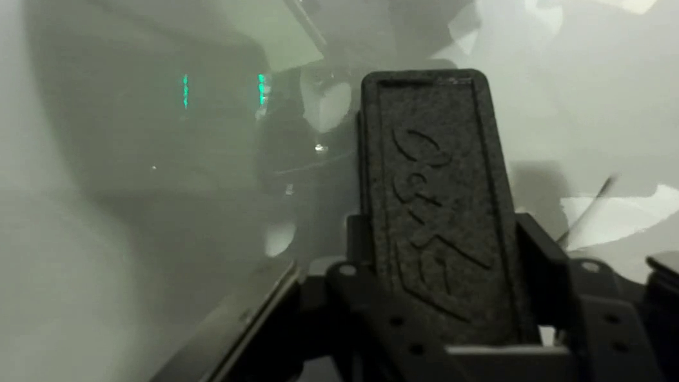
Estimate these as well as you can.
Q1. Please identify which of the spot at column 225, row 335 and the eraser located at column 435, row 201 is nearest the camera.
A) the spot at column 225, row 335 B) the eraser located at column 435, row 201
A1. A) the spot at column 225, row 335

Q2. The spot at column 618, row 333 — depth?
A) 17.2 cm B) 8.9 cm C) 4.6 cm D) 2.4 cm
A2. B) 8.9 cm

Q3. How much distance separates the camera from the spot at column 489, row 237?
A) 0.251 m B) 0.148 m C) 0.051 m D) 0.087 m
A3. B) 0.148 m

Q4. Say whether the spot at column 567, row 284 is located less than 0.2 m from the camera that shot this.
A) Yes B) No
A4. A) Yes

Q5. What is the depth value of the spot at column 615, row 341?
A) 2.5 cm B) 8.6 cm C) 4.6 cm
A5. B) 8.6 cm

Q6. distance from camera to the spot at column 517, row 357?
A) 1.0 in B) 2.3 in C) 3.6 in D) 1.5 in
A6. C) 3.6 in

